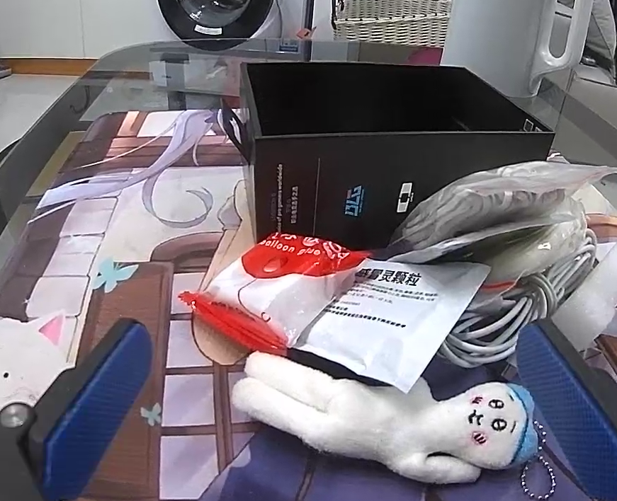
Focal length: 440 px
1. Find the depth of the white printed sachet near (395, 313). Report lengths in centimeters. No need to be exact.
17 cm.
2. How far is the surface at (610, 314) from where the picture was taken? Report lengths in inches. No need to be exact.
6 in.
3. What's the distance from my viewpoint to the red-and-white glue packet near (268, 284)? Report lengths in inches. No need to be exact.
7 in.
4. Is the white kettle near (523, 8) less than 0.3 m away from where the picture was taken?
No.
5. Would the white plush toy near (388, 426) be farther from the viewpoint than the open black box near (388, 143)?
No.
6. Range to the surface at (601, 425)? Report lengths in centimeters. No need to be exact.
6 cm.
